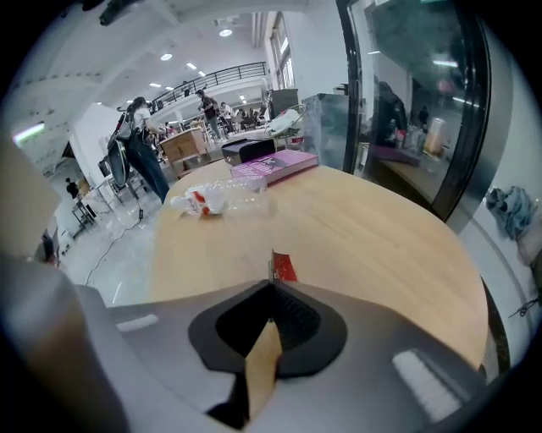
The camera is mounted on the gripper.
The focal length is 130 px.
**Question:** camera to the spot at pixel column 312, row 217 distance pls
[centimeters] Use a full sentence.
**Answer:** The spot at pixel column 312, row 217 has a depth from the camera of 21.2 centimeters.

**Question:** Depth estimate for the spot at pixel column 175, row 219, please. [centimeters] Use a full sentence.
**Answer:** The spot at pixel column 175, row 219 has a depth from the camera of 28.0 centimeters.

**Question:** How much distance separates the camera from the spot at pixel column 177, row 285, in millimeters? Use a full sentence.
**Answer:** The spot at pixel column 177, row 285 sits 149 millimeters from the camera.

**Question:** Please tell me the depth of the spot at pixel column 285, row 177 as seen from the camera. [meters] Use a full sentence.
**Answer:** In this image, the depth of the spot at pixel column 285, row 177 is roughly 0.344 meters.

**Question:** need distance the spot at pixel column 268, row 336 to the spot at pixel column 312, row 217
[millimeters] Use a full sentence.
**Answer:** The real-world distance between the spot at pixel column 268, row 336 and the spot at pixel column 312, row 217 is approximately 179 millimeters.

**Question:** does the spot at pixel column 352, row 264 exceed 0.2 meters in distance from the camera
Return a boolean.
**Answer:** False

